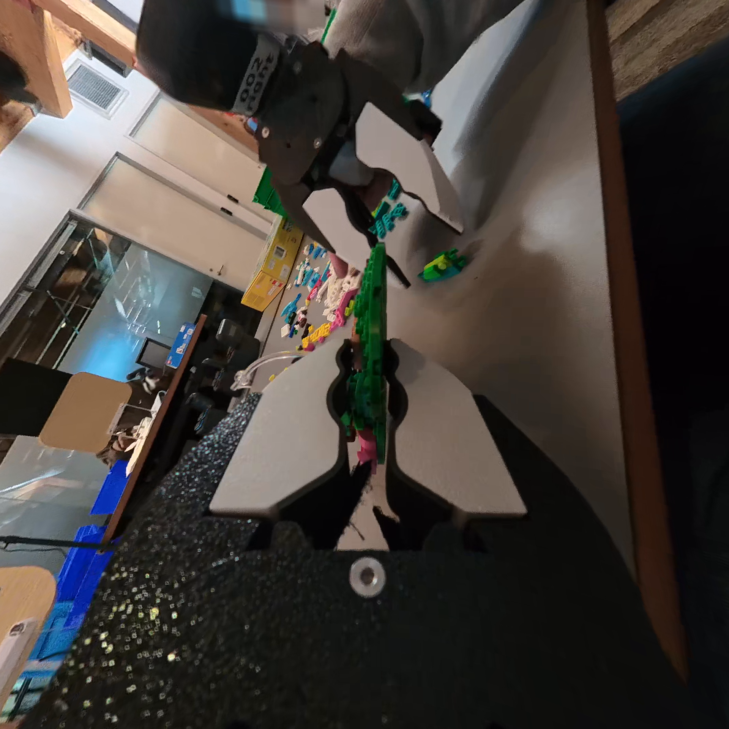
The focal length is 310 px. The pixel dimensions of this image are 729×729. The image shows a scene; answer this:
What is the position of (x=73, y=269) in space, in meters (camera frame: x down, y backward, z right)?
(-1.011, -3.264, -3.106)

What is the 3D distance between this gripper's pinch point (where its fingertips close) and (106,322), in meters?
4.27

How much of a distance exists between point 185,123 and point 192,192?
1.10 m

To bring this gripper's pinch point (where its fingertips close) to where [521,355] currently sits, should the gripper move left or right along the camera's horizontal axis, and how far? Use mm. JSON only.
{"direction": "right", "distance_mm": 68}

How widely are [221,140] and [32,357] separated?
367.0 cm

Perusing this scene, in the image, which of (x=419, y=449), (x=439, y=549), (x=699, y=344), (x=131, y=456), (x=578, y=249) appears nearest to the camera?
(x=439, y=549)

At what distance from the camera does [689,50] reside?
84.9cm

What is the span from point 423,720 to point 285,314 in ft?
1.88

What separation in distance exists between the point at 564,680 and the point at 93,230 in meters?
4.80

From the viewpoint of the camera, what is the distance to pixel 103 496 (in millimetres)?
1624

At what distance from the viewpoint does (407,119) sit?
0.567 ft

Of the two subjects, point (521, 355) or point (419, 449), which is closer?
point (419, 449)

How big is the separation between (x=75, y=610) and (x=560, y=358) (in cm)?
206.3

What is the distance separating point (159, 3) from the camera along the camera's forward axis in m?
0.12

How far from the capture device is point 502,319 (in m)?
0.15

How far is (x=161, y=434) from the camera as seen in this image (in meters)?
1.57

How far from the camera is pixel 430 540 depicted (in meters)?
0.06

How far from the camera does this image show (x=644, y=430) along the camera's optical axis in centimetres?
9.7

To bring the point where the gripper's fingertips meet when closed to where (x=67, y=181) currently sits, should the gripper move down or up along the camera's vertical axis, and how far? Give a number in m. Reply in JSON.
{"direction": "up", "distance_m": 1.962}

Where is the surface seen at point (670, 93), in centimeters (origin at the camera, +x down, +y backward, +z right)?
(-20.3, -22.9, 22.9)

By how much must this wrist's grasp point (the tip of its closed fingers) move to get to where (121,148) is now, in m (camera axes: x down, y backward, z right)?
(-2.565, -3.498, -2.892)

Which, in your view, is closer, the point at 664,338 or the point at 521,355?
the point at 521,355

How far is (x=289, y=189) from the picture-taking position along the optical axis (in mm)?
215

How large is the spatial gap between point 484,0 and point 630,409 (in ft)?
0.91

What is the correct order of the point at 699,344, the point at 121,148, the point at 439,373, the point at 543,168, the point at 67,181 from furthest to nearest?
the point at 121,148 → the point at 67,181 → the point at 699,344 → the point at 543,168 → the point at 439,373

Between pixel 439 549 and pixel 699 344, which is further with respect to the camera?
pixel 699 344

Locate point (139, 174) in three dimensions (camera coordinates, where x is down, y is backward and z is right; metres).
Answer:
(-2.324, -3.733, -2.750)
